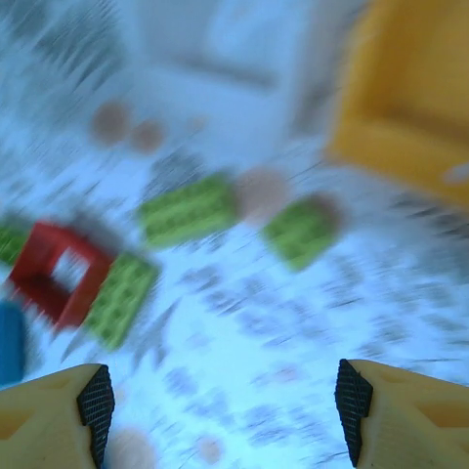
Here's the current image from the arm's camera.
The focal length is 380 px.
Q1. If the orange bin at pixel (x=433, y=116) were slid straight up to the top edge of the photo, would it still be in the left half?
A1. No

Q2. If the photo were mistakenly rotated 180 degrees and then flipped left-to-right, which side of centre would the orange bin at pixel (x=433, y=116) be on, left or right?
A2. Right

